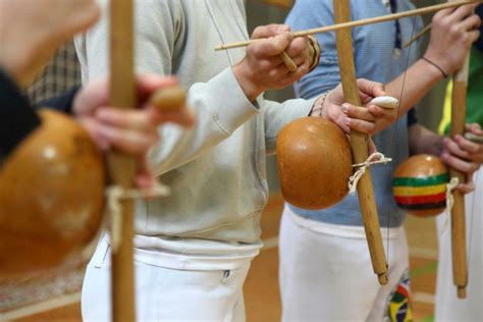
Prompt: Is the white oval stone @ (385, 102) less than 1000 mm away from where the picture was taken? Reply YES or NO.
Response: NO

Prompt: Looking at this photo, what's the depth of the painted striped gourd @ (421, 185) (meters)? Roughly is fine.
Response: about 2.21 m

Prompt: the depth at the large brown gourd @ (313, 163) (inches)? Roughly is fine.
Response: about 72 in

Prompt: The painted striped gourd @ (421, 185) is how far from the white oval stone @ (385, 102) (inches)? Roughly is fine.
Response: about 17 in

